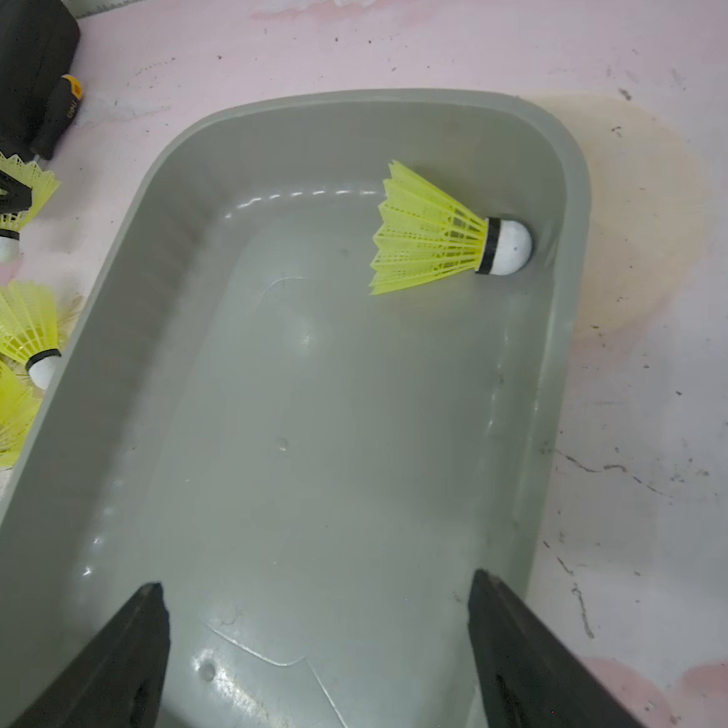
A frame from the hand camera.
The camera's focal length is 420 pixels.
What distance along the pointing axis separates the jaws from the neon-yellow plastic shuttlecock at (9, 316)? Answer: about 9.6 inches
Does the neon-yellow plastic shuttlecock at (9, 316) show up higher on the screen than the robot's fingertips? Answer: yes
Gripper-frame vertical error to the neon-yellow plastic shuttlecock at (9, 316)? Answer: down by 1.1 inches
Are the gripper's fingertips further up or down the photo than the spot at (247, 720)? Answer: up
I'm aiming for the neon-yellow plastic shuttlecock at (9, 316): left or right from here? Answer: left
